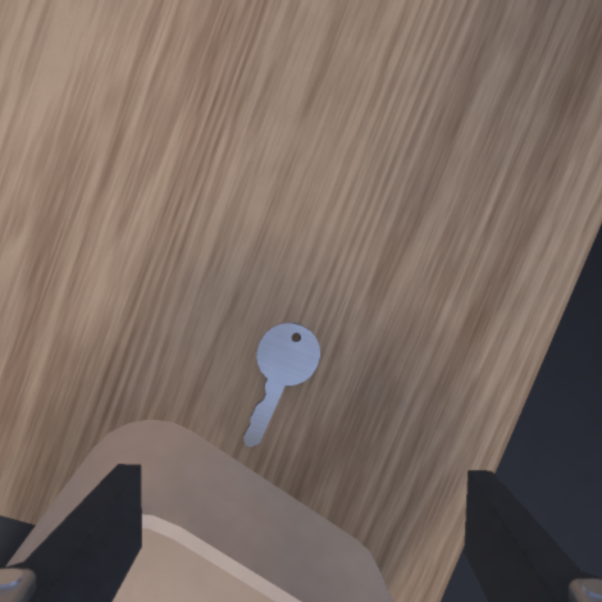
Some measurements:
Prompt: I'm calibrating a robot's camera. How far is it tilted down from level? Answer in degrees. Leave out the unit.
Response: 79

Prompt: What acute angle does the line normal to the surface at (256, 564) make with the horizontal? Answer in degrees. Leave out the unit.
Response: 0

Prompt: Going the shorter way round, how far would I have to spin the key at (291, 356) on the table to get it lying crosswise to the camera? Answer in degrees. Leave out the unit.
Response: 75

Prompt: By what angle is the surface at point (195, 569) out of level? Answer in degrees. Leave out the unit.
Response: 0

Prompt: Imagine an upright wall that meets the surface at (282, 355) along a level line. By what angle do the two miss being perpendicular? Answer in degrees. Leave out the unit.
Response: 0

